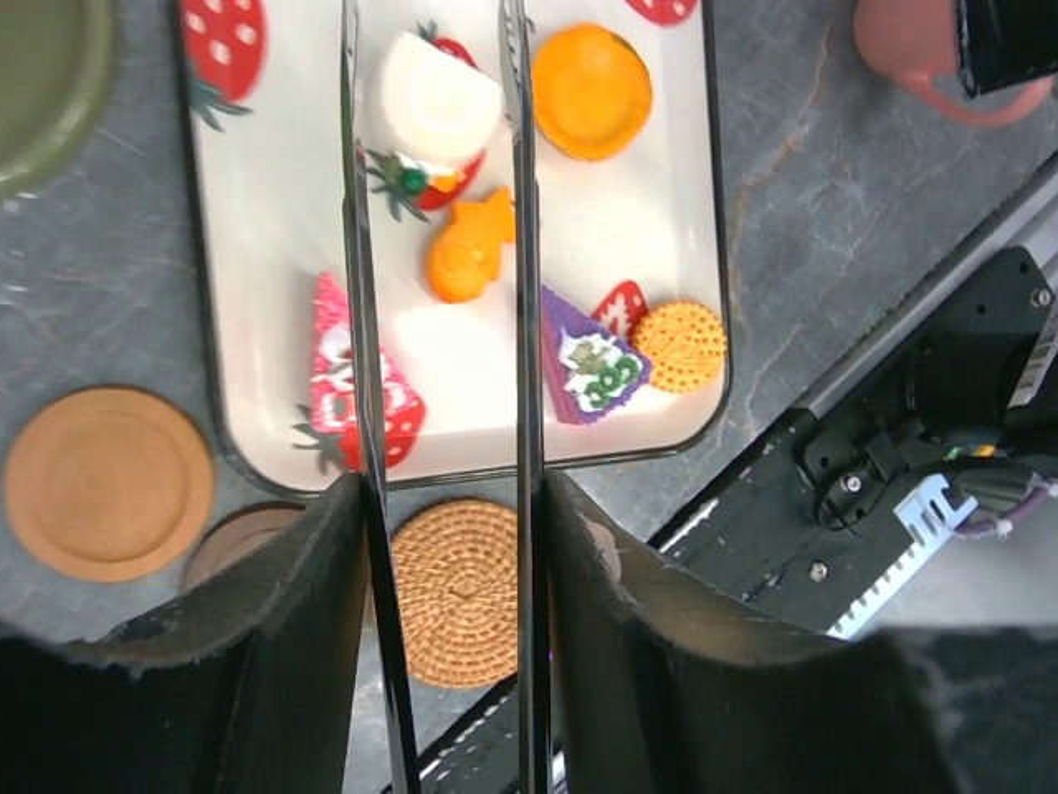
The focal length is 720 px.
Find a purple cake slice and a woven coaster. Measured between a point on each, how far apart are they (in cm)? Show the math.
Purple cake slice: pixel (594, 364), depth ≈ 33.8 cm
Woven coaster: pixel (453, 546), depth ≈ 36.2 cm
Gap in the image plane ≈ 11.3 cm
Depth gap = 36.2 - 33.8 = 2.4 cm
Straight-line distance = √(gap in the image plane² + depth gap²) = √(11.3² + 2.4²) = 11.6 cm
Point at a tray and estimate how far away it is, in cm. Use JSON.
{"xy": [629, 207], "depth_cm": 37.7}
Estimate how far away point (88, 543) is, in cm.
32.4
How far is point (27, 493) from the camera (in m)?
0.316
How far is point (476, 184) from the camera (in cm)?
35.8
